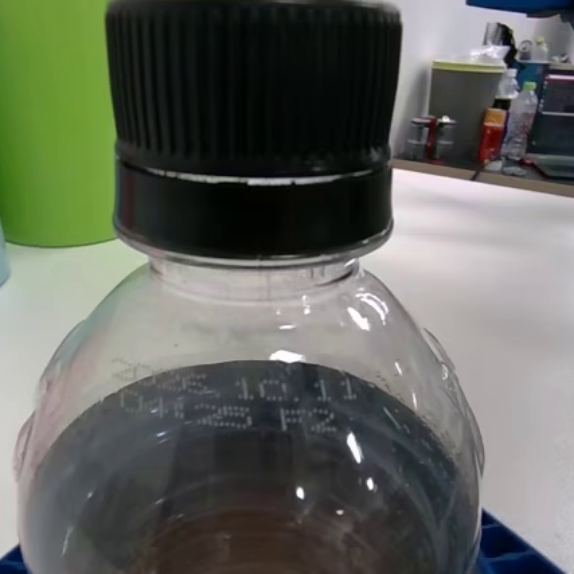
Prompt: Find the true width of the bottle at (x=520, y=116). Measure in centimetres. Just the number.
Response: 6.6

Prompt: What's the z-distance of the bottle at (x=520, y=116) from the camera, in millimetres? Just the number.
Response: 1490

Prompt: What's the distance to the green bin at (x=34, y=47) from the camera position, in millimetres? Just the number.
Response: 406

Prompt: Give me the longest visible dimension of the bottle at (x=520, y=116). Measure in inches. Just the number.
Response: 8.7

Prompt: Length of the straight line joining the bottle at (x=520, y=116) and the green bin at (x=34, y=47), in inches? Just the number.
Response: 57.9

